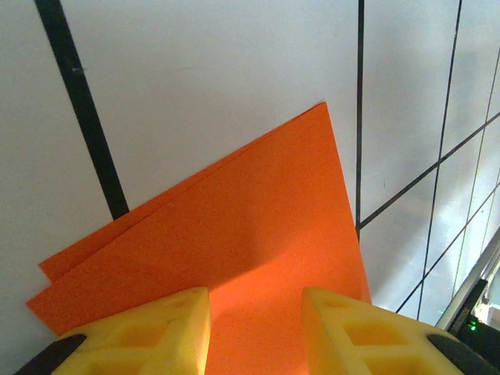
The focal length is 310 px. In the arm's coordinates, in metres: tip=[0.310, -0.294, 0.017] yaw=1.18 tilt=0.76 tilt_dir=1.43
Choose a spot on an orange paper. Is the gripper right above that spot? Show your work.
Orange paper: at (258, 230)
Where the gripper would land: (233, 288)
Error right in the image ≈ 0.011 m
Error up in the image ≈ 0.018 m
Image right, in the arm's axes = (cos(yaw), sin(yaw)) = (cos(1.18), sin(1.18)) = (0.381, 0.925)
Image up, in the arm's axes = (-sin(yaw), cos(yaw)) = (-0.925, 0.381)
Move = error right · image right + error up · image up = 0.011 · (0.381, 0.925) + 0.018 · (-0.925, 0.381) = (-0.012, 0.017) m
Target = tip + move = (0.310, -0.294) + (-0.012, 0.017) = (0.298, -0.277) m
Length of the move = √((-0.012)² + 0.017²) = 0.021 m
Lined up (within 0.02 m)? 0.021 ≥ 0.02, so no
